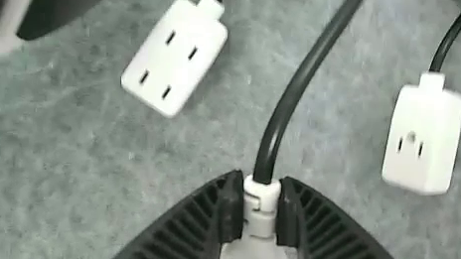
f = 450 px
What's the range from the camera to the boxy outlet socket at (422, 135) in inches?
8.7
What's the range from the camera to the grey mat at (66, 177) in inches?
9.1
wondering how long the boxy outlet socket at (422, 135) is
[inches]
2.4
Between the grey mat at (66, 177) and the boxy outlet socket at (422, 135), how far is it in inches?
7.1
